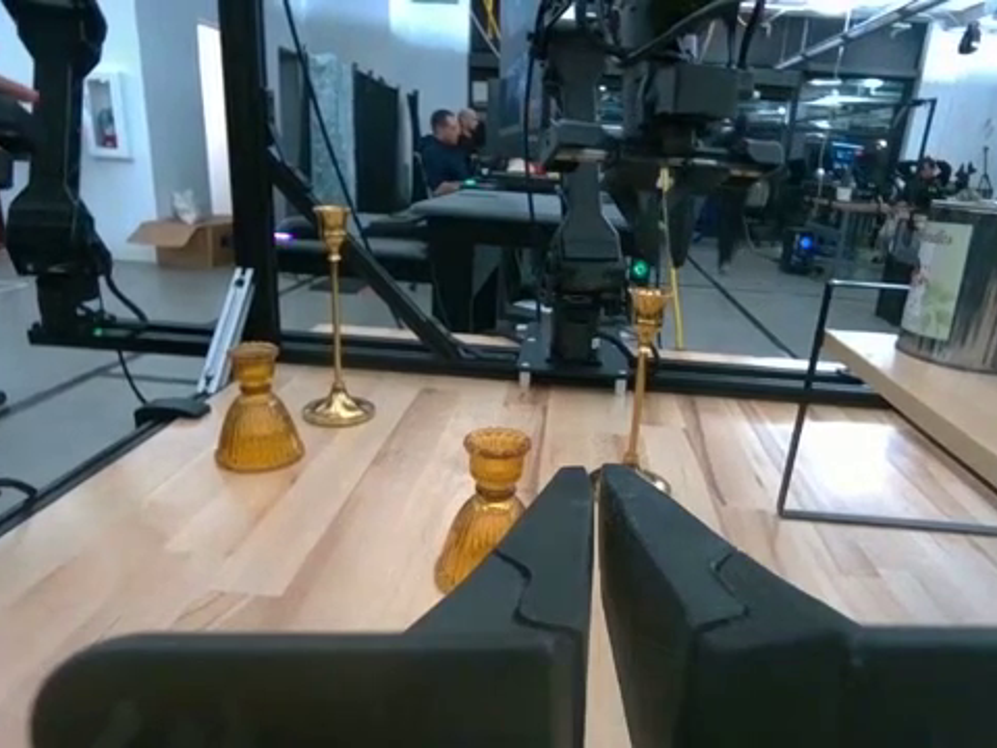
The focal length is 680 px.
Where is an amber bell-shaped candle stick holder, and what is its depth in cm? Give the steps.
Position in the image: (258, 447)
Endpoints: (260, 343), (260, 470)
Size in pixels = 470 − 343 = 127 px
True size ≈ 9.9 cm
Depth = focal length × true size / size in pixels = 680 × 9.9 / 127 = 53.0 cm
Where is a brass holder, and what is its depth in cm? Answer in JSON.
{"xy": [337, 412], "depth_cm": 63.1}
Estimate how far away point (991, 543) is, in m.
0.490
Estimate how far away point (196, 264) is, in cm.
511.0
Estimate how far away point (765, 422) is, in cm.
69.6
